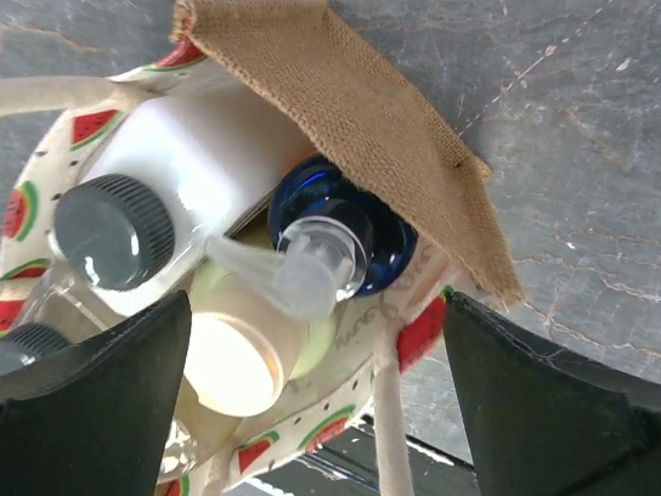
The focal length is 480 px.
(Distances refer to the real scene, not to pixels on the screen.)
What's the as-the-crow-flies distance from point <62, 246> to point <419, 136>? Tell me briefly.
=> Close to 14.7 cm.
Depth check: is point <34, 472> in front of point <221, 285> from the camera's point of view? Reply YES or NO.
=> YES
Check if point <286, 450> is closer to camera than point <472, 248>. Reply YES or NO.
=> NO
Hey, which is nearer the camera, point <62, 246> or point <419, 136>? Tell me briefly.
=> point <62, 246>
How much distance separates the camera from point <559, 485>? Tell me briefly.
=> Around 7.8 cm.
